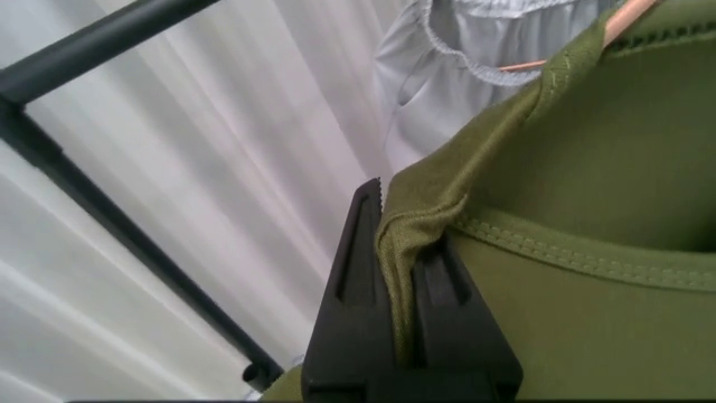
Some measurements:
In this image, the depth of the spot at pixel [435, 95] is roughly 493 millimetres.
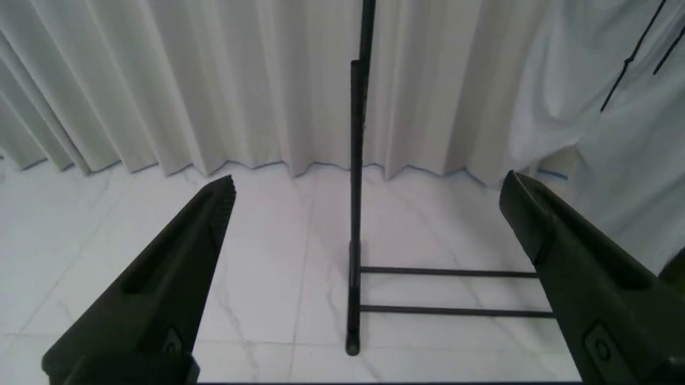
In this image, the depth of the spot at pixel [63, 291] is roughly 1159 millimetres.
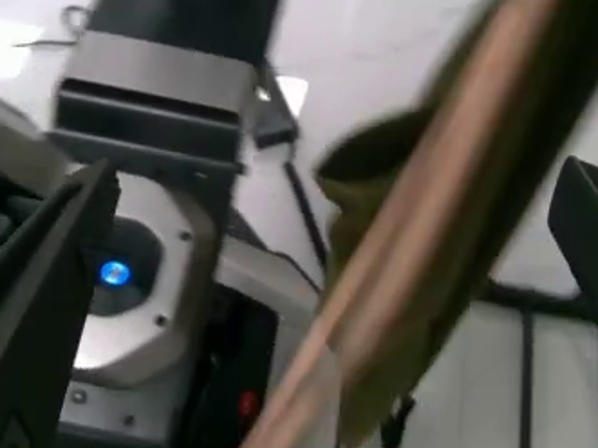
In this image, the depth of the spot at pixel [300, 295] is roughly 863 millimetres.
